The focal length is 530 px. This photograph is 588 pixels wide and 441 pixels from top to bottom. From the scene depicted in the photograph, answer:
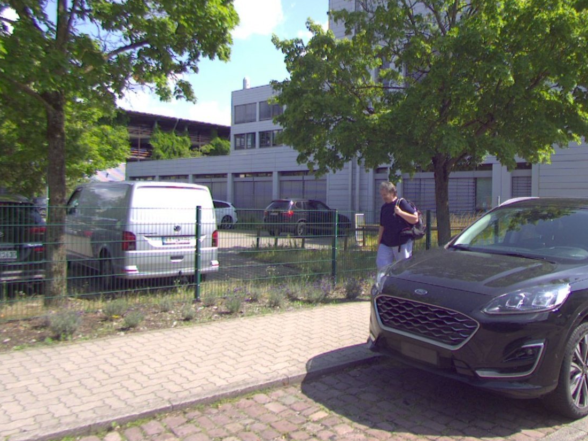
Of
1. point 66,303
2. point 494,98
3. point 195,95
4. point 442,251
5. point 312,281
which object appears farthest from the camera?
point 494,98

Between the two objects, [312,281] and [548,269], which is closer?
[548,269]

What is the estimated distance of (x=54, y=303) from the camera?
7785mm

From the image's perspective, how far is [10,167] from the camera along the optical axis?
78.9 ft

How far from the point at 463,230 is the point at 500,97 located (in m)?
6.68

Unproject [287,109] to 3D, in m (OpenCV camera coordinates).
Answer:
(-0.15, -2.75, 13.72)

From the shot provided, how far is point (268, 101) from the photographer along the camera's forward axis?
14941 mm

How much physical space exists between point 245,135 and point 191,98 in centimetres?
5840

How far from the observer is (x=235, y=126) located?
68660 mm

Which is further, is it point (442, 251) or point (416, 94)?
point (416, 94)

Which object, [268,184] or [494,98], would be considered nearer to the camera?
[494,98]

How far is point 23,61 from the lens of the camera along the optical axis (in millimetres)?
6384

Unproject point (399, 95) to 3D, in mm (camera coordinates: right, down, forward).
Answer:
(2332, -2656, 11483)

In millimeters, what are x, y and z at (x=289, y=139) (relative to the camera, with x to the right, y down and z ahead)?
(-96, -2034, 13833)

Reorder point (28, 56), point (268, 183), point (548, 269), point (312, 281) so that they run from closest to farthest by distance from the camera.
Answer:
point (548, 269) → point (28, 56) → point (312, 281) → point (268, 183)

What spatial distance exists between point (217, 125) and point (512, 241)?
73.2 m

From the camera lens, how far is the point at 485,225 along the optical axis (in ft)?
18.3

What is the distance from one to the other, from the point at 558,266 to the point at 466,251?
0.82 meters

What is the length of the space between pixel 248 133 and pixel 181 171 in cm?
2566

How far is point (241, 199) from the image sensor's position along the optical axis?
38156mm

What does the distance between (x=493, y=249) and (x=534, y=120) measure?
23.2 ft

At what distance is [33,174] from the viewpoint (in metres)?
23.5

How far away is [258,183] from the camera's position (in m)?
36.9
